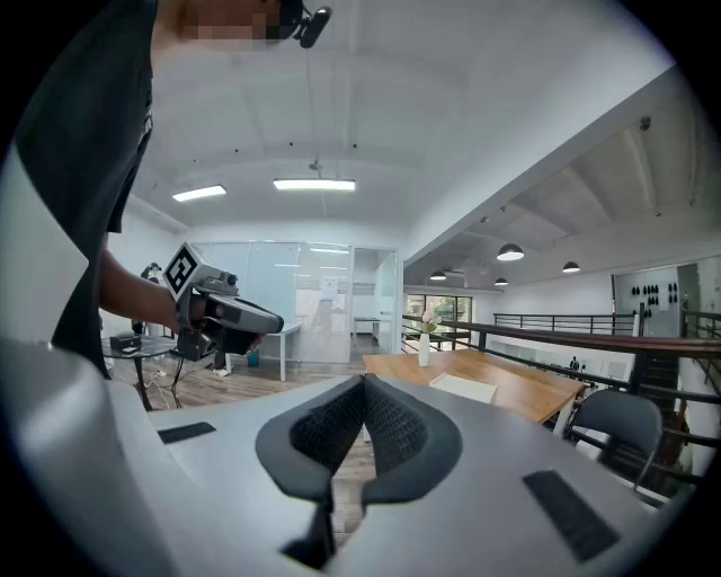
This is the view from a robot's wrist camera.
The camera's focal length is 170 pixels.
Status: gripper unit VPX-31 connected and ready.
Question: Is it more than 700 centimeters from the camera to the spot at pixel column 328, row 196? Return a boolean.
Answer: False

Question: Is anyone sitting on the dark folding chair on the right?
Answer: No, the chair is empty.

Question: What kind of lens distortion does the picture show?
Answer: Wide fisheye distortion with dark corners

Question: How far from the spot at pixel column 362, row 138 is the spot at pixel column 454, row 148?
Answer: 158 centimeters

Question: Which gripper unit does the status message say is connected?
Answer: The connected gripper unit is VPX-31.

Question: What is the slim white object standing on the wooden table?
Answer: A vase with flowers

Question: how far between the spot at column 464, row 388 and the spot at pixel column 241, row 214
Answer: ~502 centimeters

